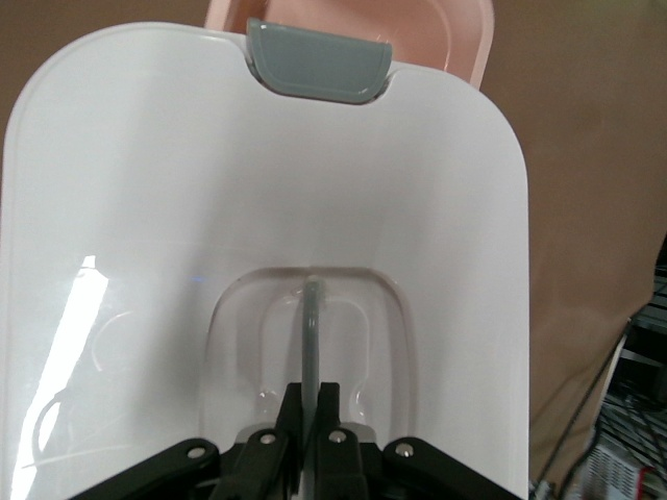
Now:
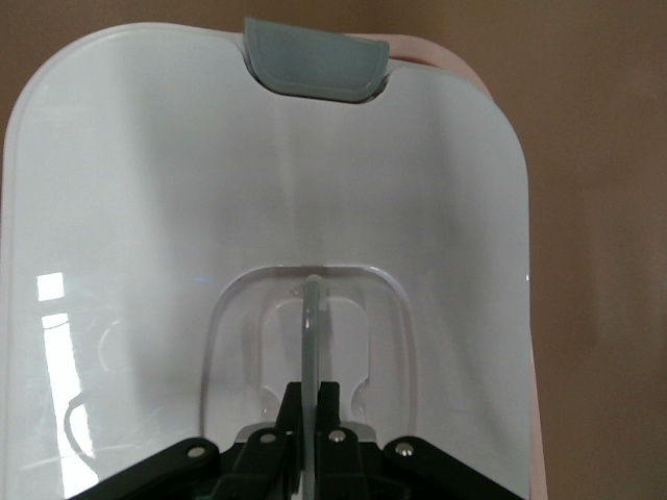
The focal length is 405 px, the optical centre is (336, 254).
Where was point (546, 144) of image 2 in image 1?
[518, 108]
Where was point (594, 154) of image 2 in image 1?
[546, 133]
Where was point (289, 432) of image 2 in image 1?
on the gripper
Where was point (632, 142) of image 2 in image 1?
[573, 139]
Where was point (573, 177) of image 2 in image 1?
[526, 140]
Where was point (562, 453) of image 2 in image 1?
hidden
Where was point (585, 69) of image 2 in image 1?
[565, 72]
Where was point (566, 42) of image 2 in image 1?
[561, 47]
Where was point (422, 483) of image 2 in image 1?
on the gripper
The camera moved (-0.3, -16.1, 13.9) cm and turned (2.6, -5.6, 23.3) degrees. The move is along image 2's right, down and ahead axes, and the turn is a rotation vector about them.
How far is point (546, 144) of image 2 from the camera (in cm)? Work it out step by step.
Same point in image 1: (518, 108)
Lens distortion: small
Corrected for the turn = (518, 108) rotated by (-2.6, 5.6, -23.3) degrees = (490, 53)
Shift in y = 53 - 144 = -91 px
Pixels from centre = 53 - 254 = -201 px
Depth = (focal length * move down - pixels from centre * move ahead) / shift = (405 * (-16.1) - (-201) * 13.9) / (-91) = (-6520.5 - (-2793.9)) / (-91) = -3726.6 / (-91) = 41.0 cm
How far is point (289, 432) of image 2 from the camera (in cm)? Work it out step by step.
Same point in image 1: it moves with the camera, so can't triangulate
Depth by eye ~ 12.4 cm
